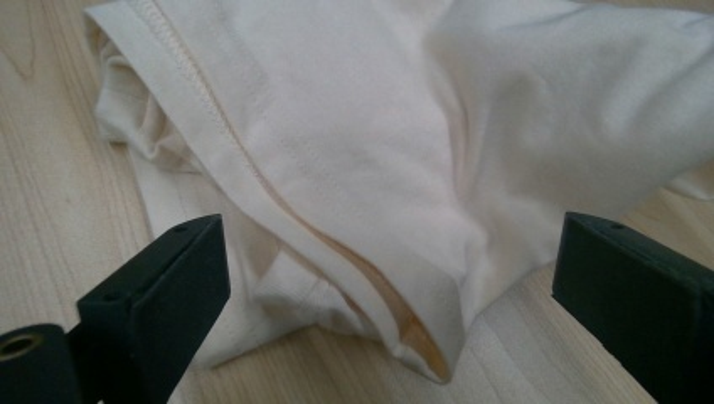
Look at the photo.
How much further from the camera does the spot at <386, 142> appear to be than the spot at <671, 290>? Write numbers in words.

eight centimetres

Based on this photo, what's the distance between the spot at <649, 297> and the spot at <386, 142>? Write numbers in words.

nine centimetres

Tell me which of the spot at <649, 297> and the spot at <378, 184> sits nearer to the lens.

the spot at <649, 297>

Give me the range from the camera to the spot at <302, 169>. Write numbers in words.

thirteen centimetres

Along the viewing direction, how far away is the spot at <571, 266>? Write numbers in words.

eight centimetres

Give me the depth of the spot at <122, 47>. Write numbers in words.

twelve centimetres

What distance separates the spot at <302, 169> from the spot at <571, 266>? Write numbers in words.

nine centimetres

